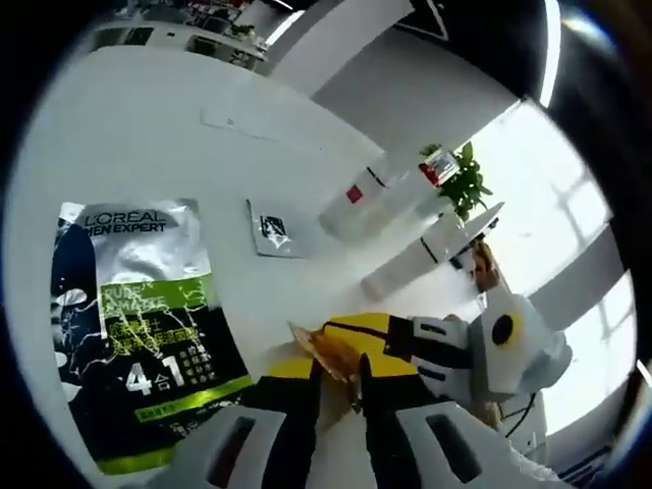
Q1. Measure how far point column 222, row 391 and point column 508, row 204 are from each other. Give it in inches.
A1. Straight line: 94.9 inches.

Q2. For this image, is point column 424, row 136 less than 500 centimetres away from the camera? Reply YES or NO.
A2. YES.

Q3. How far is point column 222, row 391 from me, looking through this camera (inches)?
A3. Somewhere near 3.7 inches.

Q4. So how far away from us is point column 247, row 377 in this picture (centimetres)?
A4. 11.0 centimetres or so.

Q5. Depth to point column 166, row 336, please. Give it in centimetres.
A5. I'd say 8.8 centimetres.

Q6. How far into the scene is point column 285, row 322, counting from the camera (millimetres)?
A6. Maybe 156 millimetres.

